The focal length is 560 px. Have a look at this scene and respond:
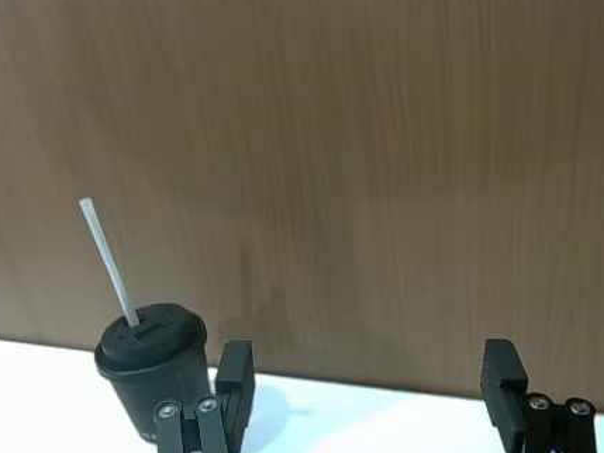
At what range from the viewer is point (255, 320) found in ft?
1.683

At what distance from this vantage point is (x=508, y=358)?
0.162 metres

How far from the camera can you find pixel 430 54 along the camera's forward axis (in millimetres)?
357

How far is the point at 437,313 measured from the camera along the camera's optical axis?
0.436 m

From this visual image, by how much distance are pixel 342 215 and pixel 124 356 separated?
197 mm

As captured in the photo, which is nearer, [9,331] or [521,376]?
[521,376]

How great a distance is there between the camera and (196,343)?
0.444 metres

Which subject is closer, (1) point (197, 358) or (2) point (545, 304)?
(2) point (545, 304)

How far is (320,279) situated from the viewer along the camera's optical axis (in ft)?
1.529

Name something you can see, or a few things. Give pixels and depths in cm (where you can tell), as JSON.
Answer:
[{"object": "black lidded cup", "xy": [151, 384], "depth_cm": 41.9}, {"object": "white straw", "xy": [107, 260]}]

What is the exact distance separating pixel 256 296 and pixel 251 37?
8.71 inches

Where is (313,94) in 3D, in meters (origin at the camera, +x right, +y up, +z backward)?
(0.008, 0.094, -0.400)

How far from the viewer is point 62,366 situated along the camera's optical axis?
24.06 inches

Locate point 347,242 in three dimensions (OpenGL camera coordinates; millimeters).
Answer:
(36, -13, -441)

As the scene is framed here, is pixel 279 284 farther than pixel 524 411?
Yes

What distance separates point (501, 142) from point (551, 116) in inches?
1.36

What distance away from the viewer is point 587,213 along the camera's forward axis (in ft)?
1.176

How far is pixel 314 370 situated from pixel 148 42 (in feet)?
1.029
